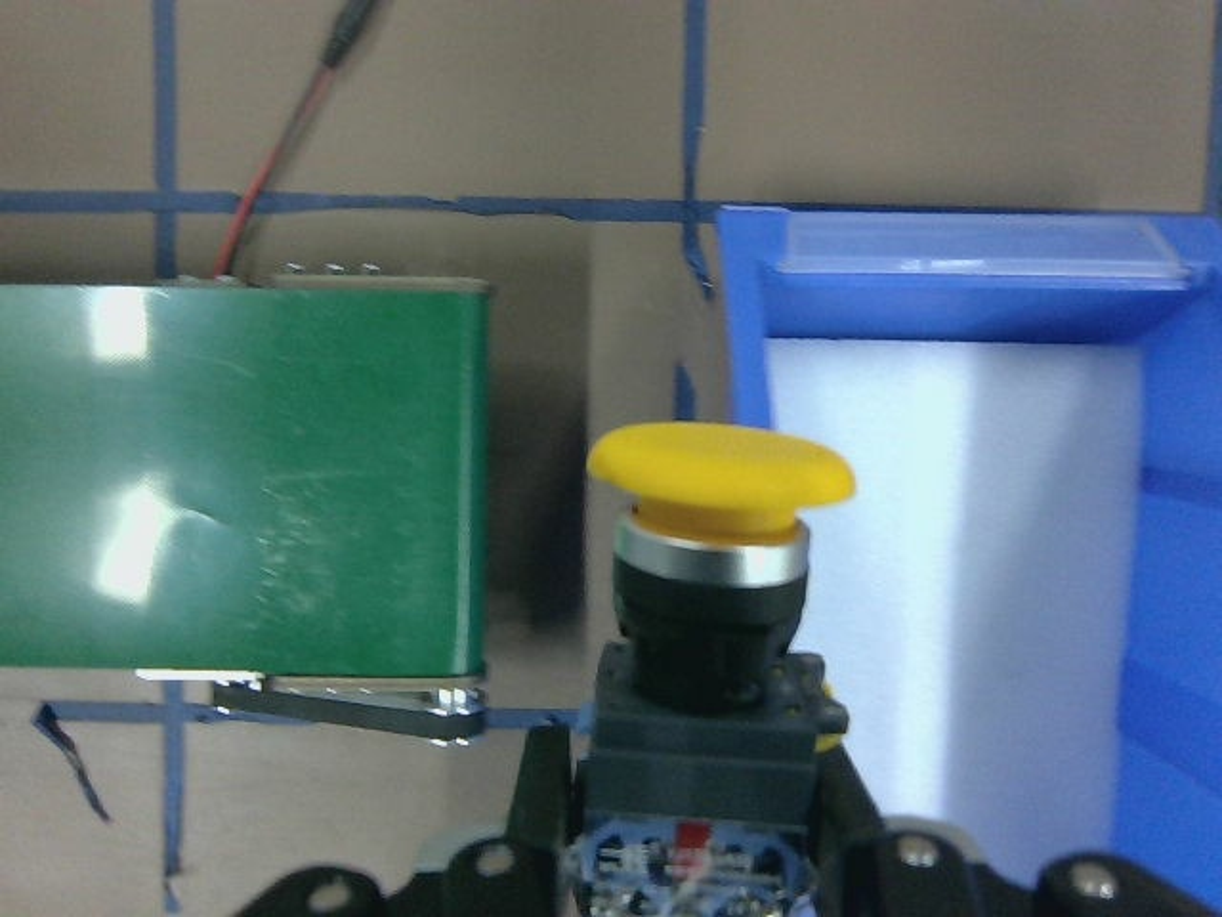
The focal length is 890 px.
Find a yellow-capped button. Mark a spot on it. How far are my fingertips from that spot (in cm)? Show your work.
Where the fingertips would meet: at (680, 778), depth ≈ 16.0 cm
Yellow-capped button: at (711, 482), depth ≈ 13.7 cm
Forward = object depth - fingertip depth = 13.7 - 16.0 = -2.3 cm
Right of the fingertips ≈ 0.3 cm
Down from the fingertips ≈ -5.4 cm
Distance = sqrt(forward^2 + right^2 + down^2) = sqrt((-2.3)^2 + 0.3^2 + (-5.4)^2) = 5.9 cm
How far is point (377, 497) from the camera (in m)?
0.345
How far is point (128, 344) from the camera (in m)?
0.339
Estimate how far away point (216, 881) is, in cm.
43.3
